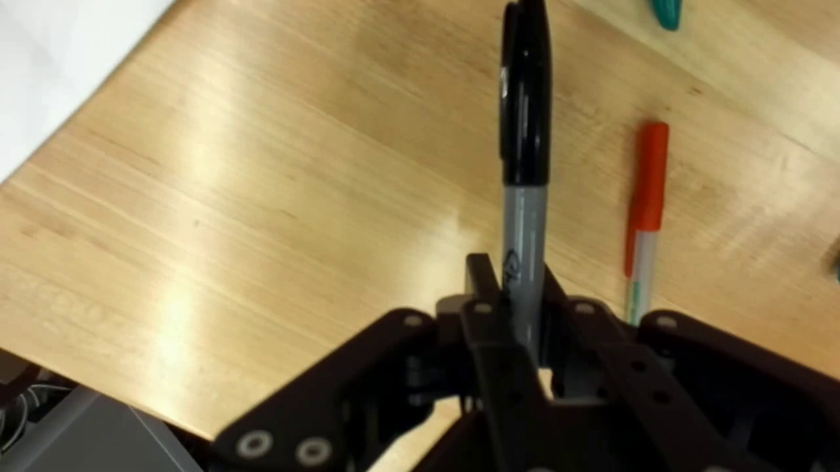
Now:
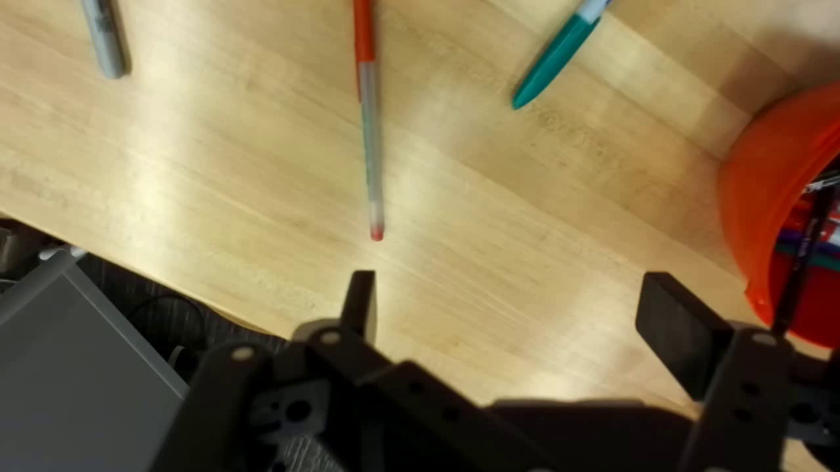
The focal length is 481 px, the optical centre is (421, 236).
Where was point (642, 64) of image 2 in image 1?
out of view
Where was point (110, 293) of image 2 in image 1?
hidden
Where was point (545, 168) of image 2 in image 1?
out of view
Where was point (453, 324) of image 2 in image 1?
out of view
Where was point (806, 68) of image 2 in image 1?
out of view
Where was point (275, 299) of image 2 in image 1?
out of view
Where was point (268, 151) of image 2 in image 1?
hidden
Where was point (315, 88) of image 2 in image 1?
[560, 255]
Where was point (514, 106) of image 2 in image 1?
[834, 275]
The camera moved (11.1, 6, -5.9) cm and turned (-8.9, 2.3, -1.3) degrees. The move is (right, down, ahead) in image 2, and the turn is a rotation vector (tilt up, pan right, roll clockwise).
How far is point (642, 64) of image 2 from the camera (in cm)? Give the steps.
Same point in image 1: out of view, so can't triangulate
Depth by eye: about 25.8 cm
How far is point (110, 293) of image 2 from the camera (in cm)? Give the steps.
Same point in image 1: hidden, so can't triangulate
Depth by eye: about 153.1 cm
